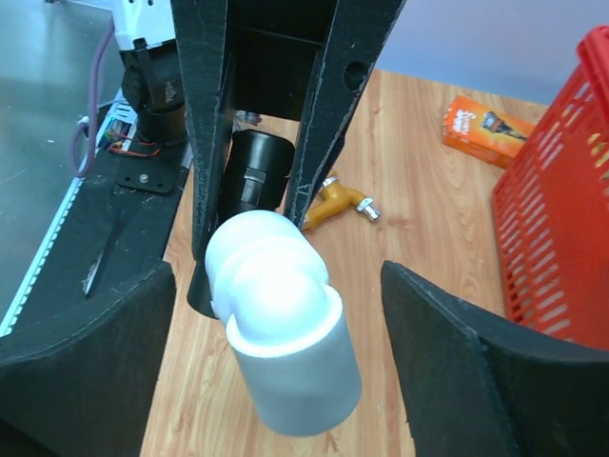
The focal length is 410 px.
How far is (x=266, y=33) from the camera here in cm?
15.3

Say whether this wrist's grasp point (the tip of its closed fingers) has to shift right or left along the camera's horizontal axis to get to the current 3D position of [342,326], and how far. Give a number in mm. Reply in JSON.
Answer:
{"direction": "right", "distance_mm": 25}

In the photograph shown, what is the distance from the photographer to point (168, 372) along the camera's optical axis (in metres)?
0.392

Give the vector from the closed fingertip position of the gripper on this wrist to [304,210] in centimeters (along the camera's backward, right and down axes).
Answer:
(-0.6, 1.4, -2.4)

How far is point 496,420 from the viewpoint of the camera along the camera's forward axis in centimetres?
7.3

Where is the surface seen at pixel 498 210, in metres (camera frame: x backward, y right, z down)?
(-0.570, 0.262, -0.024)

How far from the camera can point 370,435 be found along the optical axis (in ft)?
1.320

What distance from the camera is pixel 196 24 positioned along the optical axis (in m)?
0.127

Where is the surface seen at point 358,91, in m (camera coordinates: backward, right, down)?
(-0.139, 0.018, -0.046)

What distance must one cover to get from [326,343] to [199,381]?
1.099ft

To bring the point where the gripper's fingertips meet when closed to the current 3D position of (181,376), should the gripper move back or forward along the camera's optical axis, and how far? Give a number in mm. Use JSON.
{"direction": "forward", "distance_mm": 244}

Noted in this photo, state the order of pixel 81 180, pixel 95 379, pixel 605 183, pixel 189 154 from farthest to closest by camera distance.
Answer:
pixel 189 154 > pixel 81 180 > pixel 605 183 > pixel 95 379

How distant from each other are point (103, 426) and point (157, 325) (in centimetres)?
4.1

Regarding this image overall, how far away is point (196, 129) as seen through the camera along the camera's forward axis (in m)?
0.140

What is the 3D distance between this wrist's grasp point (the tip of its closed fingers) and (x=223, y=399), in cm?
29.0

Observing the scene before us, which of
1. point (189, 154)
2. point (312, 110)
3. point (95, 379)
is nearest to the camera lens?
point (95, 379)

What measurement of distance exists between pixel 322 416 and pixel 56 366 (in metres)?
0.069

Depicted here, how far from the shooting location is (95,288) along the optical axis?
0.415m

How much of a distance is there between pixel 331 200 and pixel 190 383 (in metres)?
0.267

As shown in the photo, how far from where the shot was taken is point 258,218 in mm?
131

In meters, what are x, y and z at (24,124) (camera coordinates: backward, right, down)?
(-0.502, -0.362, -0.135)

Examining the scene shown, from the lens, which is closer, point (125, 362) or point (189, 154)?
point (125, 362)

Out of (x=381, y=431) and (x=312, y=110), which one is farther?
(x=381, y=431)

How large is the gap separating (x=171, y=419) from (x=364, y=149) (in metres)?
0.435

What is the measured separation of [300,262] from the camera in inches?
4.57

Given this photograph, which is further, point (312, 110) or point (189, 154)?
point (189, 154)

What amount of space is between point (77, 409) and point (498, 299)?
52.8cm
